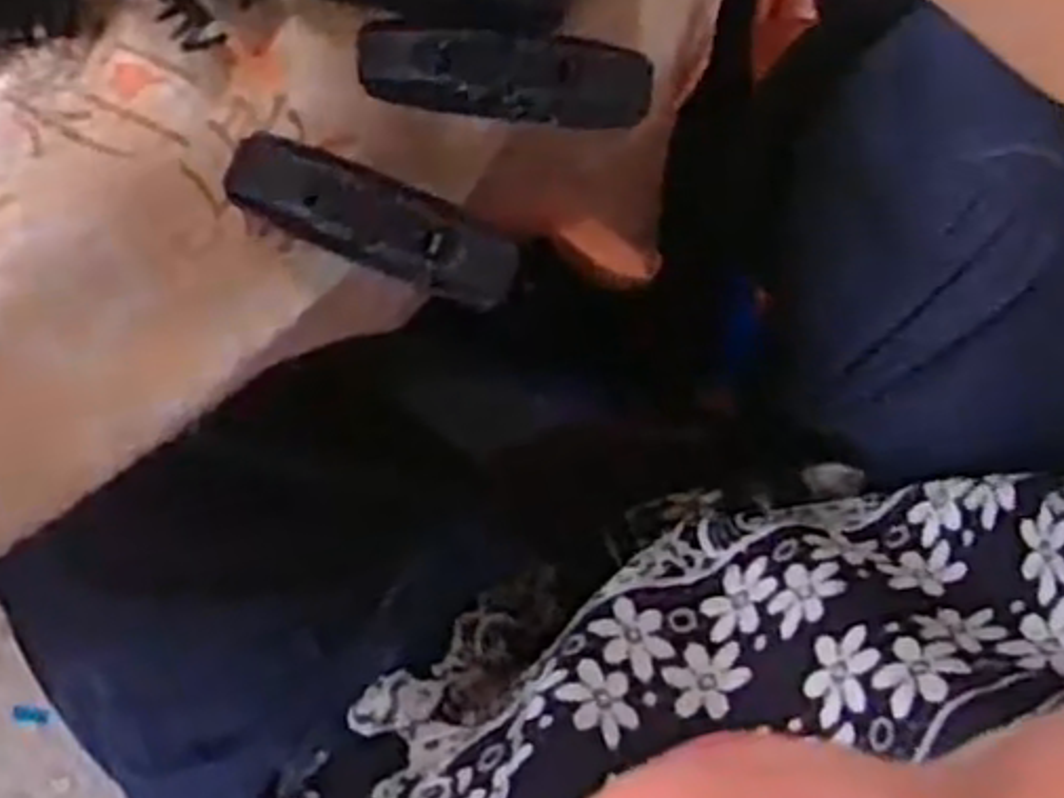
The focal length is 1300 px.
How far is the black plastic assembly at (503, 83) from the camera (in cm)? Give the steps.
Endpoints: (356, 58), (653, 92)
Actual size: about 7.6 cm
Size in the image = sqrt((653 - 356)^2 + (92 - 58)^2) = 299 px
Depth = focal length * actual size / size in the image = 1300 * 7.6 / 299 = 33.0 cm
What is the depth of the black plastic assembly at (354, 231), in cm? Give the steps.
Endpoints: (231, 159), (515, 282)
Actual size: about 7.7 cm
Size in the image = sqrt((515 - 231)^2 + (282 - 159)^2) = 309 px
Depth = focal length * actual size / size in the image = 1300 * 7.7 / 309 = 32.4 cm
